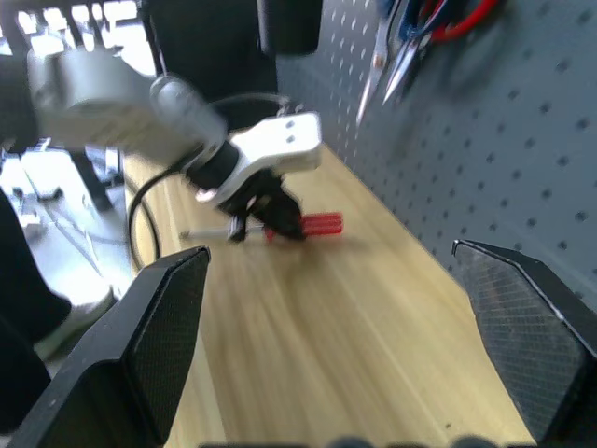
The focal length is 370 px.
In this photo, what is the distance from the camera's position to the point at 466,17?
247mm

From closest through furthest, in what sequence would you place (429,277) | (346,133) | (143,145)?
(143,145) < (429,277) < (346,133)

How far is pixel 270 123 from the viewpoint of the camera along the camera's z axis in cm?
30.6

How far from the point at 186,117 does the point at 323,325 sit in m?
0.20

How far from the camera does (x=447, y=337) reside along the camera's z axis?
305 mm

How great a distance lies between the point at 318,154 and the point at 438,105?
0.11 m

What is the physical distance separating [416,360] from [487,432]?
2.52 inches

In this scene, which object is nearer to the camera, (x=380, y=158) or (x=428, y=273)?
(x=428, y=273)

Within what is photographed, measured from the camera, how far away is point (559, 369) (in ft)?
0.21

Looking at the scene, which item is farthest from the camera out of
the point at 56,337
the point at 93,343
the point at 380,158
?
the point at 56,337

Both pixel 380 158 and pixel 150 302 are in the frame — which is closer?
pixel 150 302

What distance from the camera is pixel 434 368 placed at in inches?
11.20

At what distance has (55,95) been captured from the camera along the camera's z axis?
0.21 metres

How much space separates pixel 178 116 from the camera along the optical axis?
0.26 m

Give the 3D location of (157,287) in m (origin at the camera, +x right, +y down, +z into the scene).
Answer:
(-0.028, 0.013, 0.075)

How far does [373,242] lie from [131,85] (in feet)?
0.88

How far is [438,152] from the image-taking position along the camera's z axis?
320 mm

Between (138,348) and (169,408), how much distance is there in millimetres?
19

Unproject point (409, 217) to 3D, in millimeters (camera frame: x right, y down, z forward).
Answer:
(122, -8, 391)

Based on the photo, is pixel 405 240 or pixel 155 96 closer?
pixel 155 96

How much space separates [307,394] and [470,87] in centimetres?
25.7

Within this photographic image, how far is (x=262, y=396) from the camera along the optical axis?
0.896 ft

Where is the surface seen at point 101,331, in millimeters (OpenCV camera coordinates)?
(-35, 19, 65)
